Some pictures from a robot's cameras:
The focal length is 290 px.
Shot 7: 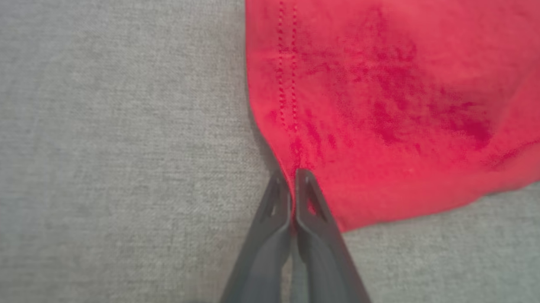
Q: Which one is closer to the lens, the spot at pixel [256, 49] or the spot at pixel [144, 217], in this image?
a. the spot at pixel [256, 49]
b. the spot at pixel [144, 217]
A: b
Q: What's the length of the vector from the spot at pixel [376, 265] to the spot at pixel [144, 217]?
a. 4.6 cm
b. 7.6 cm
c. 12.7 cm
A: b
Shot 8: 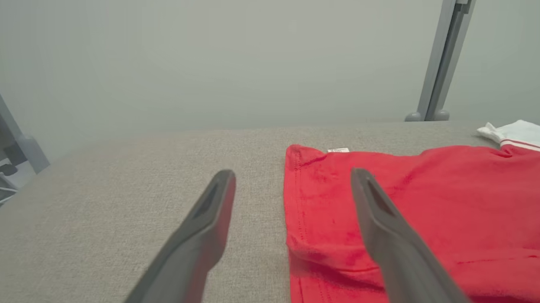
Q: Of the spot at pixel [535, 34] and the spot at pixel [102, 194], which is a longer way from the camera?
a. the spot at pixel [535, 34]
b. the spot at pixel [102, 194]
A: a
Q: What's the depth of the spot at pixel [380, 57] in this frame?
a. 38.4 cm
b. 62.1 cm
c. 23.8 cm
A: b
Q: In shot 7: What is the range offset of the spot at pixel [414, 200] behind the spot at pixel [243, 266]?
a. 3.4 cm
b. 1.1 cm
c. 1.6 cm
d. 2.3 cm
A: a
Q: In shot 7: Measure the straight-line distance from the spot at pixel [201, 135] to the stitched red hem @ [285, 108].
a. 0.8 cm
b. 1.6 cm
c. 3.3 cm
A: c
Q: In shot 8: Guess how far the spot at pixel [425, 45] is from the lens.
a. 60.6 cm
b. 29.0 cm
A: a
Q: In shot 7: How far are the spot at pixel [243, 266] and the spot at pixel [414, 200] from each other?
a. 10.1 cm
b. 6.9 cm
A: b
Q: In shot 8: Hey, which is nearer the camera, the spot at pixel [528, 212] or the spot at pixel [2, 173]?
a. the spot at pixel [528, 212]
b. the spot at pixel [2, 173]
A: a
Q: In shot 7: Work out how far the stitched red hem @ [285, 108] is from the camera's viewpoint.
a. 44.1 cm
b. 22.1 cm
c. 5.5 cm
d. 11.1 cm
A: d
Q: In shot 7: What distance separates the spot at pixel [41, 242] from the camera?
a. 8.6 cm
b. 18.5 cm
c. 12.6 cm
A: a
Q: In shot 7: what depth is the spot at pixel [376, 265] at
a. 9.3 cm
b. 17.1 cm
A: a
